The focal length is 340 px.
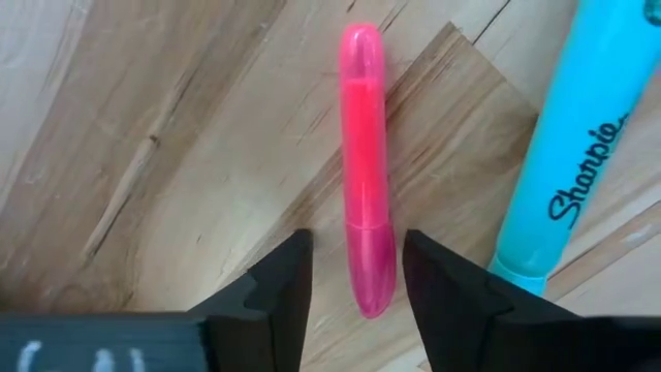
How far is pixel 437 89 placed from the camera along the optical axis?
0.276 ft

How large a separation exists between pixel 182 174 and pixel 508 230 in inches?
3.47

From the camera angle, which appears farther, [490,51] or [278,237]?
[278,237]

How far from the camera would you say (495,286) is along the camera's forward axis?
68 mm

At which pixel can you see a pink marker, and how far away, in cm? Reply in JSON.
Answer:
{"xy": [364, 165], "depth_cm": 8.5}

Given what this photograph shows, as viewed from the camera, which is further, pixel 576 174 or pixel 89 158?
pixel 89 158

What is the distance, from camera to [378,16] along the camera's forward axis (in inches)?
3.00

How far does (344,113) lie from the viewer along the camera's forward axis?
0.268ft

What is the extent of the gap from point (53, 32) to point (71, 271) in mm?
76

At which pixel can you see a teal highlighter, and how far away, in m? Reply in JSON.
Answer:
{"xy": [567, 155], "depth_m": 0.068}

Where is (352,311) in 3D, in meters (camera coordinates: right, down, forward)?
(0.007, 0.044, 0.121)

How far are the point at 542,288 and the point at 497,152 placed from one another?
3.7cm

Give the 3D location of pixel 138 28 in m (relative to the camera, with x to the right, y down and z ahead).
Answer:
(-0.045, -0.037, 0.077)

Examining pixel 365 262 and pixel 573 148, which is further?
pixel 365 262

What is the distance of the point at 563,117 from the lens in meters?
0.067

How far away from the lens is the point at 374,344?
13.0 cm

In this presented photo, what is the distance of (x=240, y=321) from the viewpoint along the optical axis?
4.2 centimetres

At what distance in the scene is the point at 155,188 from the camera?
96 millimetres
